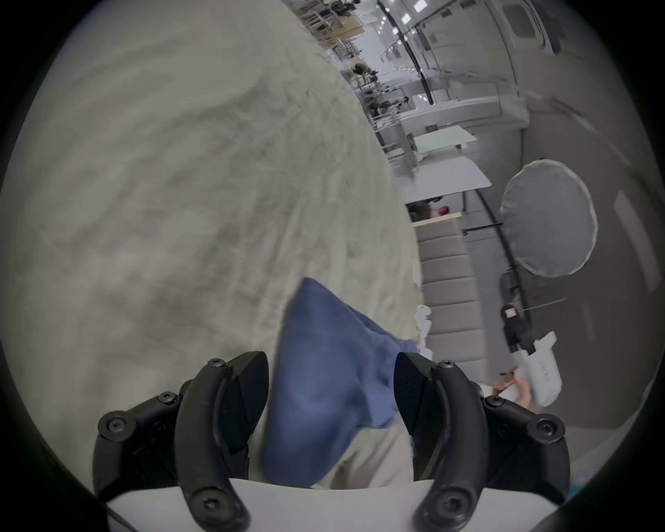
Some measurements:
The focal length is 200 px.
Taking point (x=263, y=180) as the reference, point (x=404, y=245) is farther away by 60.8 cm.
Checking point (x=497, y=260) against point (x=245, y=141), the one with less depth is point (x=245, y=141).
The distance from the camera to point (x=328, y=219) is 20.6 cm.
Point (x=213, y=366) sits 6.5 cm from the camera.
